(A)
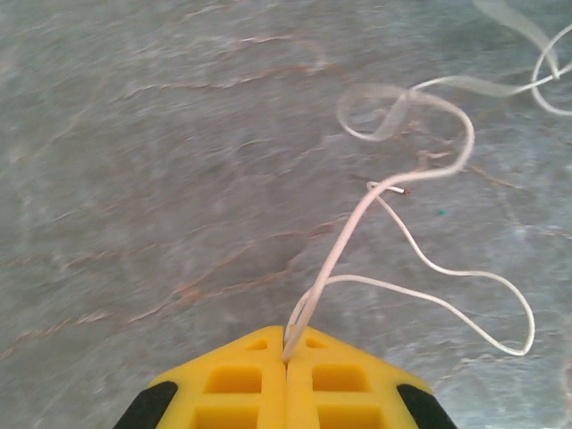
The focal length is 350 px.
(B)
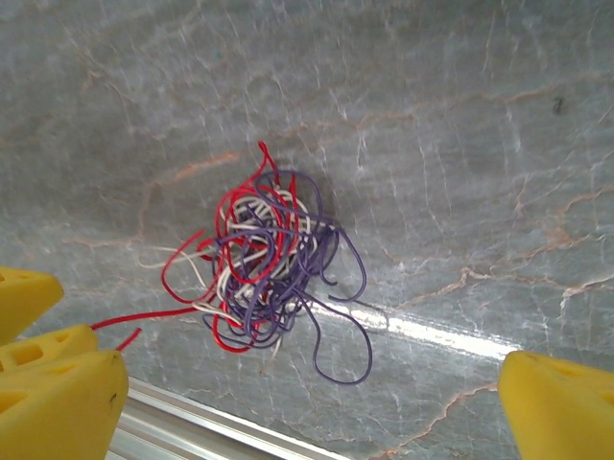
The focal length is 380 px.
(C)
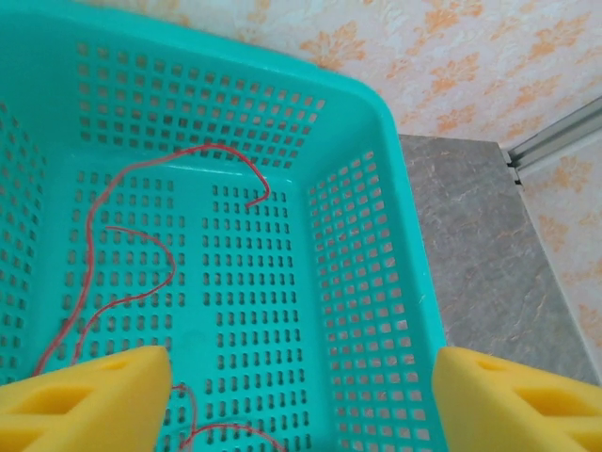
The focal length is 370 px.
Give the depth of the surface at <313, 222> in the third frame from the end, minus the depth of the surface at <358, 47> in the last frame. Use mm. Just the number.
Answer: -141
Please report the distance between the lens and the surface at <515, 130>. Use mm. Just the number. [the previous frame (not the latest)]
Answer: 179
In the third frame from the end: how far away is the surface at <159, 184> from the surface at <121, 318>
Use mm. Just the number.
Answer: 61
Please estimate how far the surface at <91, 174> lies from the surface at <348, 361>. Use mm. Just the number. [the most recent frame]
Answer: 233
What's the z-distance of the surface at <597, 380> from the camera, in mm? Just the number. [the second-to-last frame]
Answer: 73
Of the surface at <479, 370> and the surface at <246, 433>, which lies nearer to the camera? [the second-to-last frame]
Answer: surface at <479, 370>
